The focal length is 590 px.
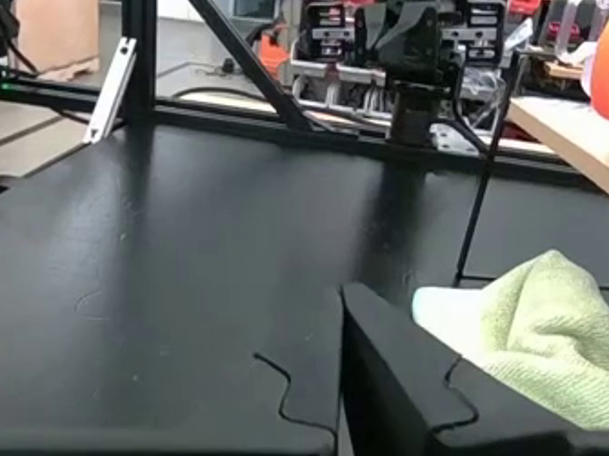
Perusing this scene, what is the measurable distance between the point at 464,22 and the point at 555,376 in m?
0.360

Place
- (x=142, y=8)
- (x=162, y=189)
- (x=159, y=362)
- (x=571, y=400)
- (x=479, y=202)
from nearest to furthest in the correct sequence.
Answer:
(x=571, y=400)
(x=159, y=362)
(x=479, y=202)
(x=162, y=189)
(x=142, y=8)

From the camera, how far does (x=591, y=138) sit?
1.089 feet

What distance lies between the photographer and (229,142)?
0.740 m

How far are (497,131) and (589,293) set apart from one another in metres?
0.188

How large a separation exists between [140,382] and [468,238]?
0.957 feet

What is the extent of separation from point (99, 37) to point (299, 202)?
466.2 cm

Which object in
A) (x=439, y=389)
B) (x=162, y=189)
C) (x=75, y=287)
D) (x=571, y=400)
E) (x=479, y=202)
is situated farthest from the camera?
(x=162, y=189)

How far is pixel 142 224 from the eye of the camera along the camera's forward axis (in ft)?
1.663

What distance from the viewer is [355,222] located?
22.13 inches

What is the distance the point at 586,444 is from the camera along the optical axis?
0.036 meters

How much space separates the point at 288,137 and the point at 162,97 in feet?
0.683

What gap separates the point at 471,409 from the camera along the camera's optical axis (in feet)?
0.205

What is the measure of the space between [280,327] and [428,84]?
1.403 ft

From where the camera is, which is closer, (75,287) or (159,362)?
(159,362)

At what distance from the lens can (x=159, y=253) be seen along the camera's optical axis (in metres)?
0.465

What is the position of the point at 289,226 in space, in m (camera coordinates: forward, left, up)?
(0.537, 0.014, 0.002)

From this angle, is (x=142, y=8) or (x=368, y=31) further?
(x=142, y=8)

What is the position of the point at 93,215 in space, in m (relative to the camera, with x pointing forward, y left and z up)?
(0.513, 0.188, 0.012)

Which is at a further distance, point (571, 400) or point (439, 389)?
point (571, 400)

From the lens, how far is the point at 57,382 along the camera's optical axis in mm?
322

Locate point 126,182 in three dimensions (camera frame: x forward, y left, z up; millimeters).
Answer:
(585, 181, 46)

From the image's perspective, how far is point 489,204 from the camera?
25.50 inches
